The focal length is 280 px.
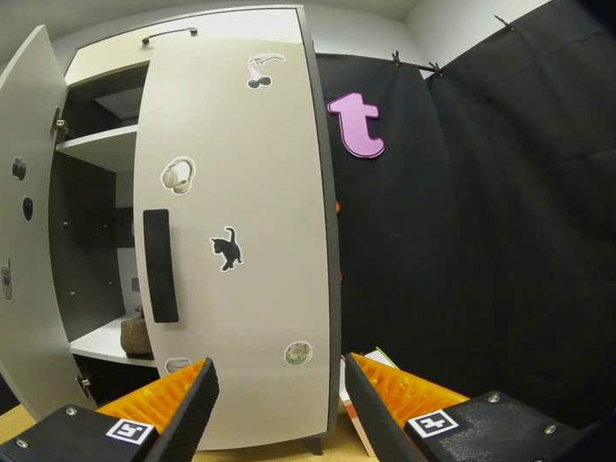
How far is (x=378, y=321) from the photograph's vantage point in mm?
898

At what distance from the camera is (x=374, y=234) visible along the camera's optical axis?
916 millimetres

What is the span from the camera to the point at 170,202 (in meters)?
0.290

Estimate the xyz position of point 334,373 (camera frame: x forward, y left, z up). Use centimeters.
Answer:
(34.9, -4.4, -23.0)

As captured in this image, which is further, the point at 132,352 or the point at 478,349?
the point at 478,349

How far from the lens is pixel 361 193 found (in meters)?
0.921

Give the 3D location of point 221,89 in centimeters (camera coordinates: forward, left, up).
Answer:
(32.1, 11.3, 22.2)

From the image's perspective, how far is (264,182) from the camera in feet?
1.083

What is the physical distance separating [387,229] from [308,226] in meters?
0.640

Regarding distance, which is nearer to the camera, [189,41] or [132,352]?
[189,41]

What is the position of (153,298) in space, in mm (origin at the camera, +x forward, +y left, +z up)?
(245, 156, -80)

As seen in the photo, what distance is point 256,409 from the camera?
31.7 centimetres

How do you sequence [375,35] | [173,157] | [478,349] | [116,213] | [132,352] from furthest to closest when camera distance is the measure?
1. [375,35]
2. [478,349]
3. [116,213]
4. [132,352]
5. [173,157]

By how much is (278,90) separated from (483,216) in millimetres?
919

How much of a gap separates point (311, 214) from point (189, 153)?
0.576 feet

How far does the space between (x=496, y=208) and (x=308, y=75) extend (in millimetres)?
872

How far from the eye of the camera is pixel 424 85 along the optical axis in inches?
40.79

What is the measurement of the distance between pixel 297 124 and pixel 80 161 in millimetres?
515

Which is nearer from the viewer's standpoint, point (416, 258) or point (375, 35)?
point (416, 258)

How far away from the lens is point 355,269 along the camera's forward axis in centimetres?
90.0

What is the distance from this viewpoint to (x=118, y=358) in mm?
372

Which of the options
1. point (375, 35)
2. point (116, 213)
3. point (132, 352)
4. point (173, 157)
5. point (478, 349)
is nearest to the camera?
point (173, 157)

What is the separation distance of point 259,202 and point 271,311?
0.152 m
